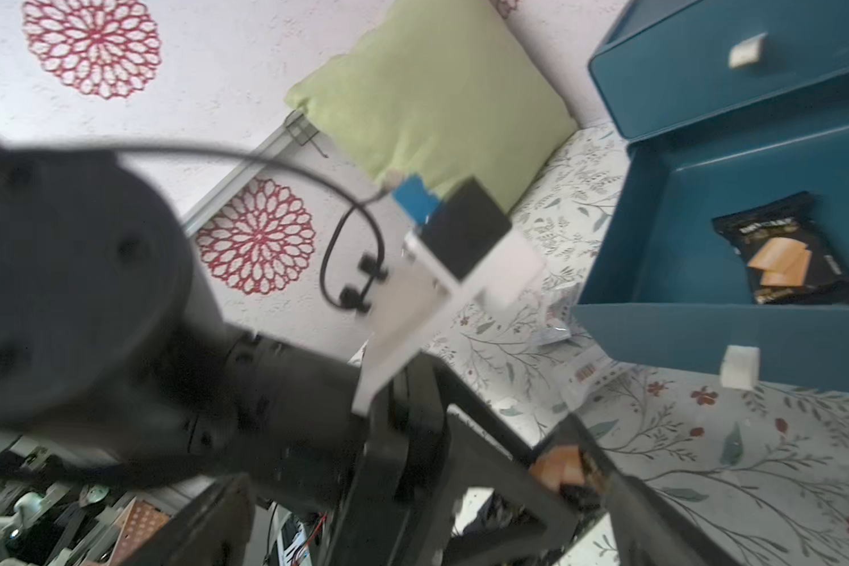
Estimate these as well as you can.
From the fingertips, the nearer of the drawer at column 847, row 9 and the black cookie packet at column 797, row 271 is the black cookie packet.
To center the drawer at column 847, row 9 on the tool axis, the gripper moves 0.219 m to the right and 0.119 m up.
